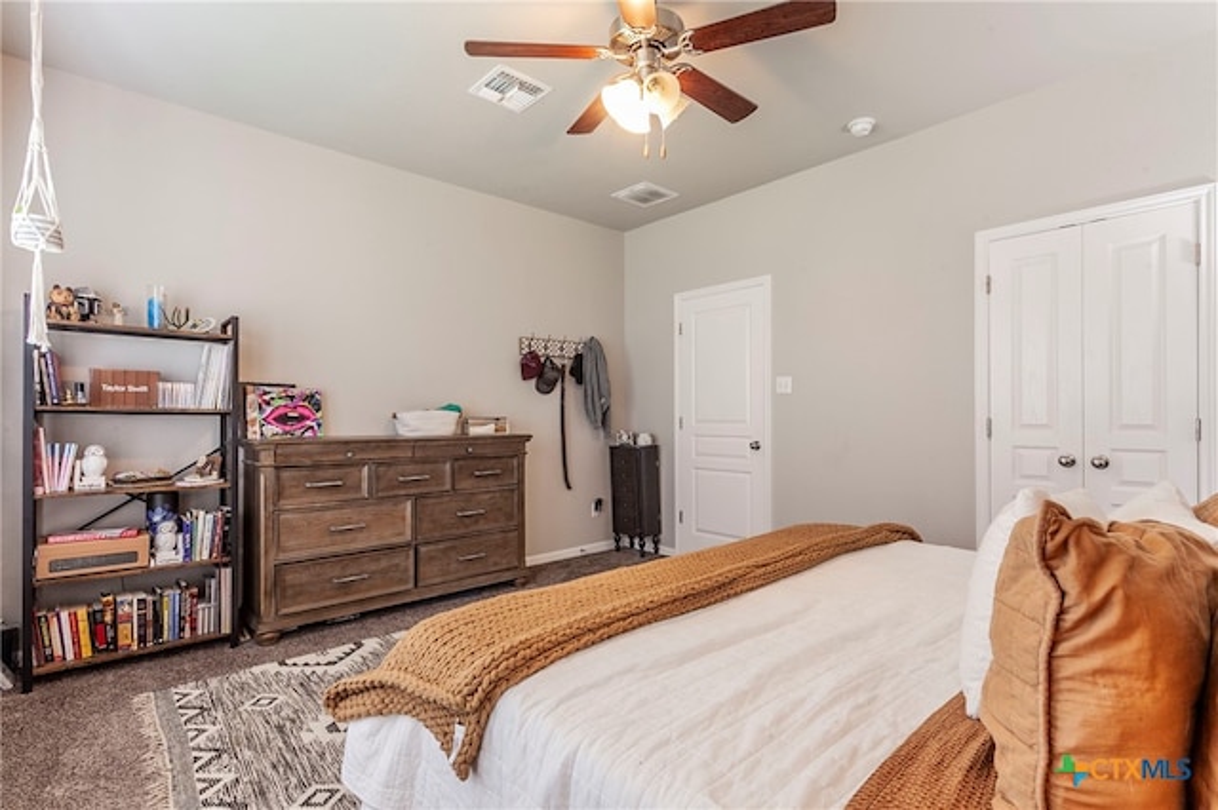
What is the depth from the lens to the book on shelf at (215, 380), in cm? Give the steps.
Opposite edges: (217, 344), (209, 409)
Real size across the line of sight ≈ 33.3 cm
Apparent size = √((217 - 209)² + (409 - 344)²) = 65 px
Focal length ≈ 600 px
Depth = focal length · real size / apparent size = 600 · 33.3 / 65 = 307.4 cm
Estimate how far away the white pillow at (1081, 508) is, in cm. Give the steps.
Opposite edges: (1049, 495), (1106, 523)
Real size across the line of sight ≈ 13.0 cm
Apparent size = √((1106 - 1049)² + (523 - 495)²) = 64 px
Depth = focal length · real size / apparent size = 600 · 13.0 / 64 = 121.9 cm
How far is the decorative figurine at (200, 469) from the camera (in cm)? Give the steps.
Opposite edges: (177, 475), (222, 466)
Real size across the line of sight ≈ 23.2 cm
Apparent size = √((222 - 177)² + (475 - 466)²) = 46 px
Depth = focal length · real size / apparent size = 600 · 23.2 / 46 = 302.6 cm
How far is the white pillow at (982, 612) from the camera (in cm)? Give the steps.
Opposite edges: (1038, 489), (966, 713)
Real size across the line of sight ≈ 40.1 cm
Apparent size = √((1038 - 966)² + (713 - 489)²) = 235 px
Depth = focal length · real size / apparent size = 600 · 40.1 / 235 = 102.4 cm
